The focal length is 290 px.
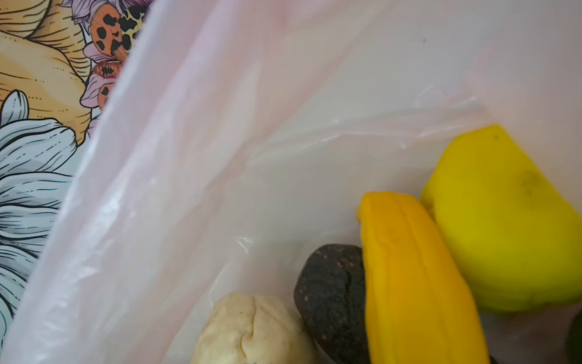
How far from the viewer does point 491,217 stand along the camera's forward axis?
99 mm

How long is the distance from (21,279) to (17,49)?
260 millimetres

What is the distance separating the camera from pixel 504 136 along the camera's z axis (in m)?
0.107

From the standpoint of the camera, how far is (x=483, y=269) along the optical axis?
10.0cm

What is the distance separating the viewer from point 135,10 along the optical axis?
39.4cm

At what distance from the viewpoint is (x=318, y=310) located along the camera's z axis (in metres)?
0.123

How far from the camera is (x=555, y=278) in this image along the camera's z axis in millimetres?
91

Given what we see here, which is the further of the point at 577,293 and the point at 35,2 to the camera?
the point at 35,2

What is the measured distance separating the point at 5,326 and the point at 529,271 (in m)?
0.524

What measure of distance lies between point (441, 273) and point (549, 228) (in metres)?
0.031

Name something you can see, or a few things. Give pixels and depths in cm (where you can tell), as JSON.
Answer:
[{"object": "banana", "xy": [425, 325], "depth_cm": 8.3}, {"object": "lemon", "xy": [513, 230], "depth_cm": 9.5}, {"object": "pink plastic bag", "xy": [259, 124]}]

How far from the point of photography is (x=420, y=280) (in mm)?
90

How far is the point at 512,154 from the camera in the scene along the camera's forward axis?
0.103 metres

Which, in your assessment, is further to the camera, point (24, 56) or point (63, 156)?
point (63, 156)

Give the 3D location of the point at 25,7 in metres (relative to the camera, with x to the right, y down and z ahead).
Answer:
(-0.284, -0.173, 0.304)

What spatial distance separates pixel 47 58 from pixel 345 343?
41.7 cm

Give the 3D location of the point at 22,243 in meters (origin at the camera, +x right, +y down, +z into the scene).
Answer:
(-0.341, 0.072, 0.326)

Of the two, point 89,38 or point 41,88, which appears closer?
point 41,88
